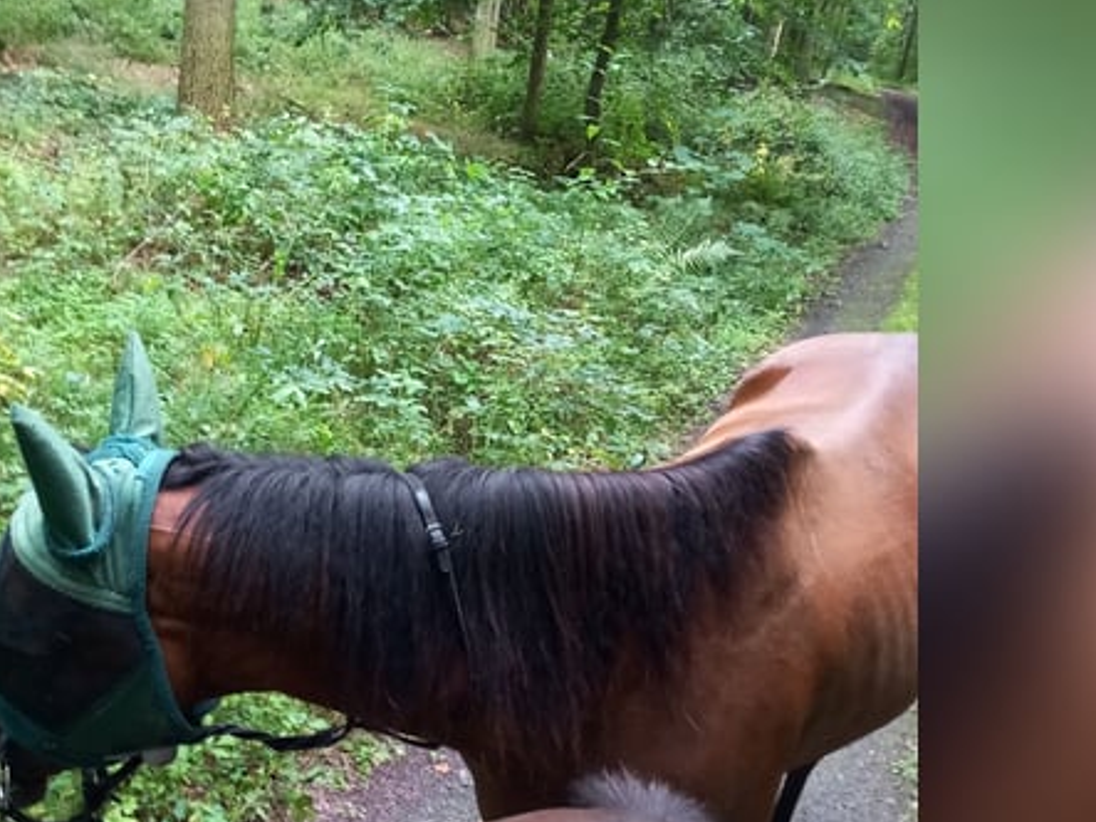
<question>What's the straight distance from the brown horse at (481, 595) over to the fly mask ear cover at (97, 570)?</question>
<answer>Approx. 53 centimetres.</answer>
